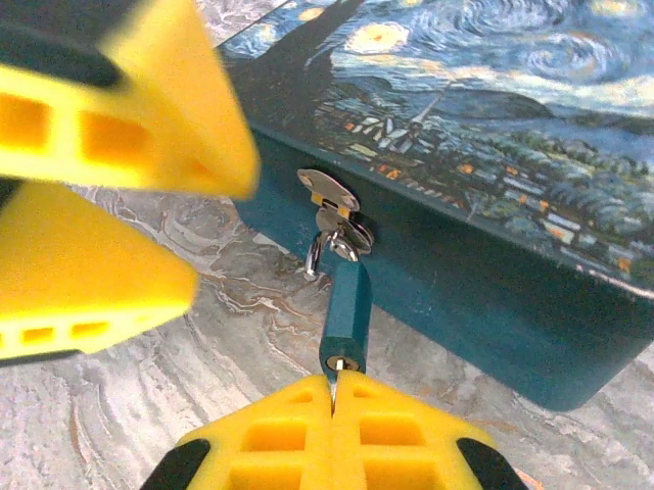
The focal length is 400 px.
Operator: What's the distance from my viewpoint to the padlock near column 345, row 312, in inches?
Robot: Roughly 4 in.
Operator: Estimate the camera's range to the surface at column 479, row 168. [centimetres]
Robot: Roughly 9 cm.
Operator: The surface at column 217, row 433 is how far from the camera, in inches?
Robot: Roughly 3 in.
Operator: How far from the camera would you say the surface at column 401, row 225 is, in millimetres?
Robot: Roughly 105 mm.
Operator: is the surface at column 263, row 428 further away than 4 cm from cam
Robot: Yes.
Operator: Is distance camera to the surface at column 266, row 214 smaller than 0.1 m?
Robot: No.
